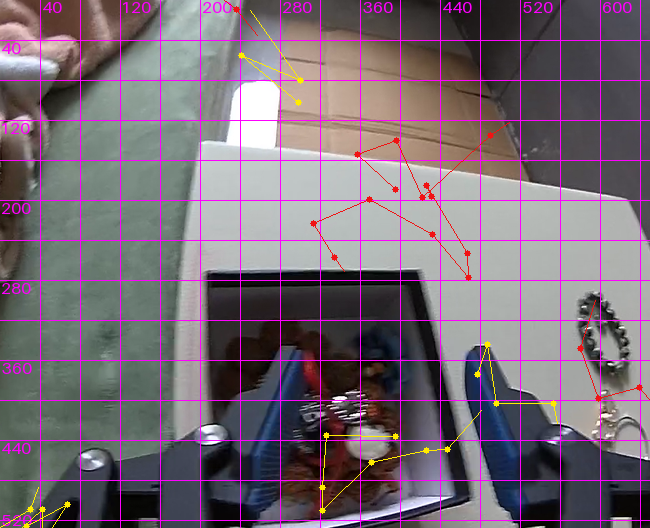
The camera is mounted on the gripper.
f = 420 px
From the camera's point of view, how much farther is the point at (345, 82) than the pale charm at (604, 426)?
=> Around 0.836 m
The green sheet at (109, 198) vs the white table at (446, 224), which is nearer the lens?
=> The green sheet
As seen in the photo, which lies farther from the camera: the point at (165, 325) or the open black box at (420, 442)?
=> The point at (165, 325)
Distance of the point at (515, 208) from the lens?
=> Around 0.328 m
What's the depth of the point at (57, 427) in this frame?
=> Around 0.177 m
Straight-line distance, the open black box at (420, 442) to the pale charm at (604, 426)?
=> Around 0.170 m
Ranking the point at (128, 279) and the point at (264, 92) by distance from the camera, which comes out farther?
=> The point at (264, 92)
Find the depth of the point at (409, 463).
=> Around 0.200 m
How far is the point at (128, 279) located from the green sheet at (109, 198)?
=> Around 0.062 m
